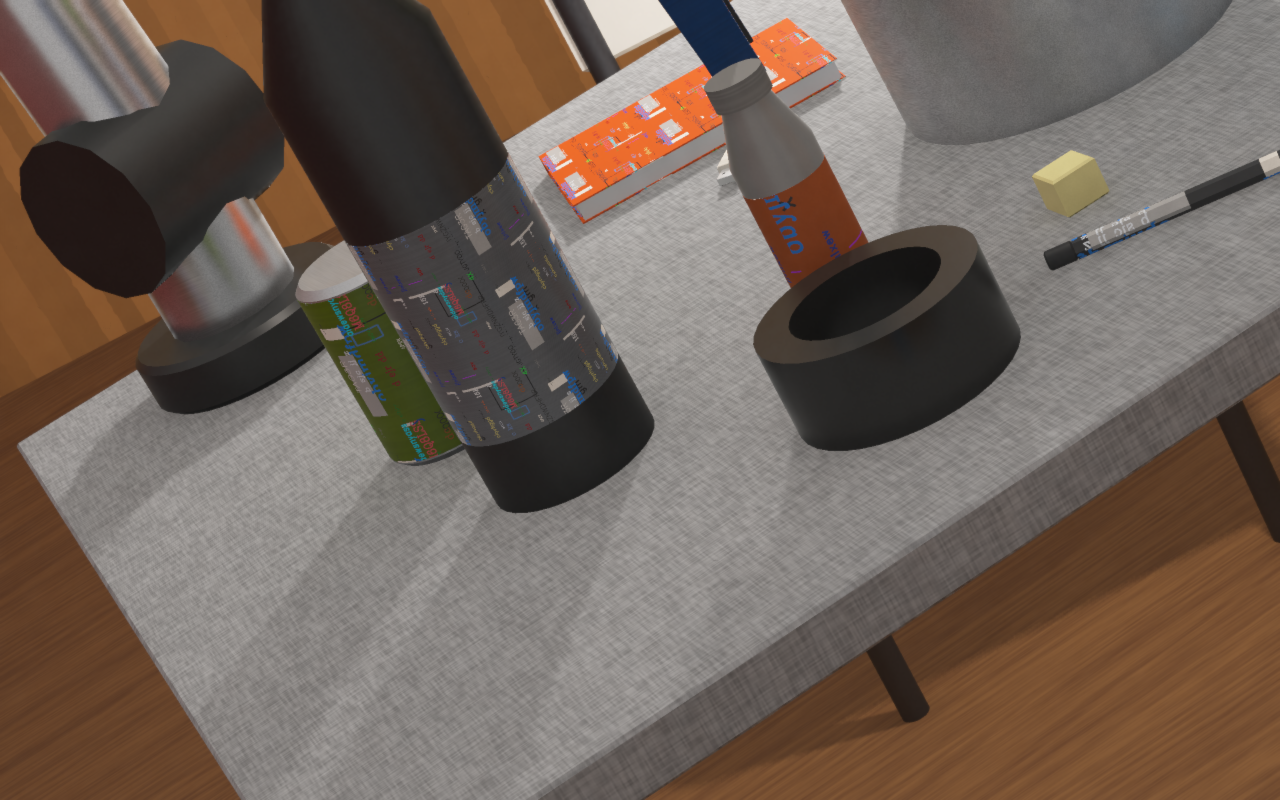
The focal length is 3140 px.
- distance camera to the block at pixel <1070, 183>: 1.51 m
- the bottle at pixel <782, 173> depth from viewpoint: 1.48 m
- viewer distance to point <307, 559>: 1.59 m
